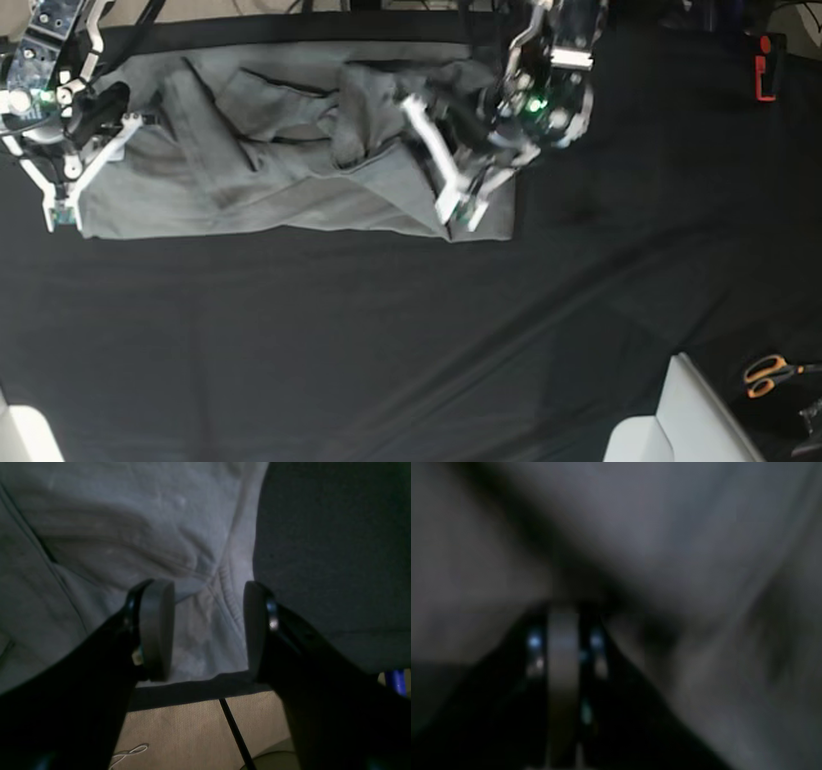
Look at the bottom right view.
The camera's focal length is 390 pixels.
Please report the distance between the lens and the point at 681,472.
The depth is 11.2 cm.

distance the T-shirt located at 711,548 and the point at 681,472
My estimate is 2.3 cm.

From the camera's point of view, which is nearer: the point at 752,556 or the point at 518,605?
That would be the point at 518,605.

Tell me the distance between the point at 752,556 and the point at 619,569.
Roughly 4.4 cm in a straight line.

how far away is the point at 540,517 from the point at 516,519
It's about 0.7 cm.

